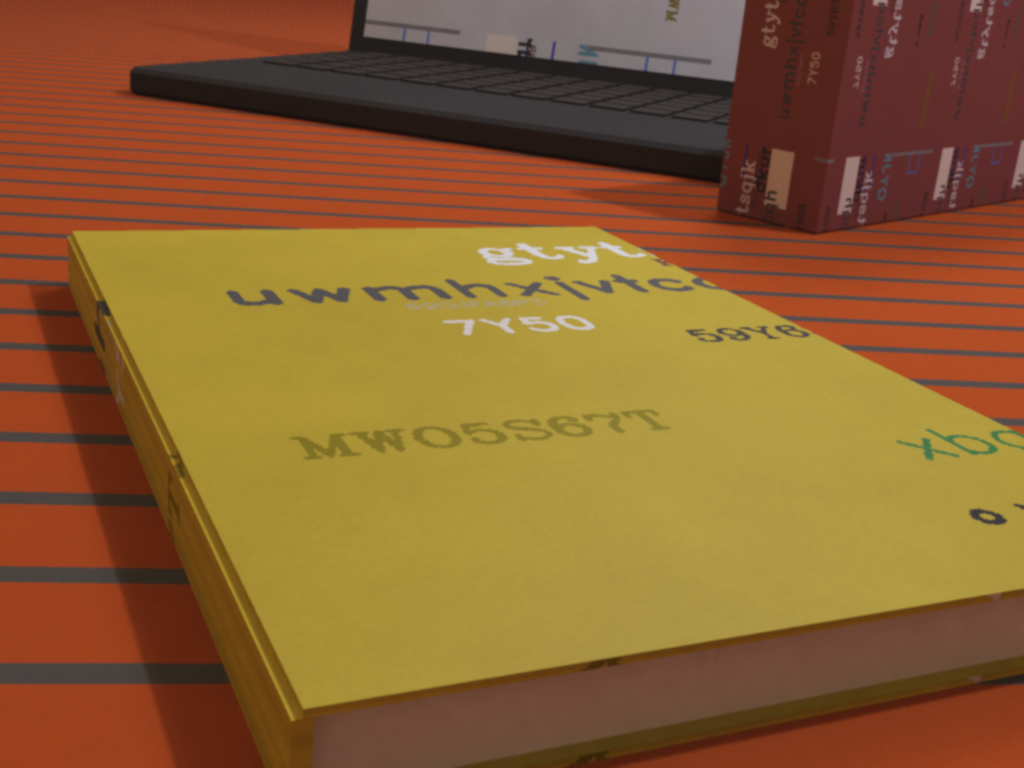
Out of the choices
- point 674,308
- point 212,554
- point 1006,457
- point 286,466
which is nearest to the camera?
point 212,554

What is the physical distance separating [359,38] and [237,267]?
512 millimetres

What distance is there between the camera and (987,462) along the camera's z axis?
0.600ft

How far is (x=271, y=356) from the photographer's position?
200 mm

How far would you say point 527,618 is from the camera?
0.423 ft

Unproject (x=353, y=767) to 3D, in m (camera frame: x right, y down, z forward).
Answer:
(-0.015, 0.035, 0.117)

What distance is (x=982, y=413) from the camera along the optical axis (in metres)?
0.242

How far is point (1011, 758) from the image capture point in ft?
0.438

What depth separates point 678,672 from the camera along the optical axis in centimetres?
13.0

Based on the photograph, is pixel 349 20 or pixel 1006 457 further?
pixel 349 20

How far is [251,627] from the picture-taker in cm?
12.5

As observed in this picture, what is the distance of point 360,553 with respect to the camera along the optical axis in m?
0.139

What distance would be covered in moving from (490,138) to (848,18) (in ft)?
0.546

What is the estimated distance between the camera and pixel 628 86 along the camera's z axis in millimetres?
660

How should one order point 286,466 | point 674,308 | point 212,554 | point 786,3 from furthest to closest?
point 786,3 → point 674,308 → point 286,466 → point 212,554

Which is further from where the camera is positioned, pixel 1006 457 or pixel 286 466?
pixel 1006 457

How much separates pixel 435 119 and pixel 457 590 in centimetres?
39.5

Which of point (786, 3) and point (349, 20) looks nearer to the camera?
point (786, 3)

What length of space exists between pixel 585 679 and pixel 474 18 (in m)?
0.622

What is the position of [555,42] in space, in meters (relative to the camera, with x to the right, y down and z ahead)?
(0.024, -0.185, 0.686)

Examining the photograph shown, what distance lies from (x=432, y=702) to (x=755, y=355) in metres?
0.122

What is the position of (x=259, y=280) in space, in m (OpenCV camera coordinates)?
(-0.048, -0.020, 0.242)

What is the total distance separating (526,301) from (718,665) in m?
0.123
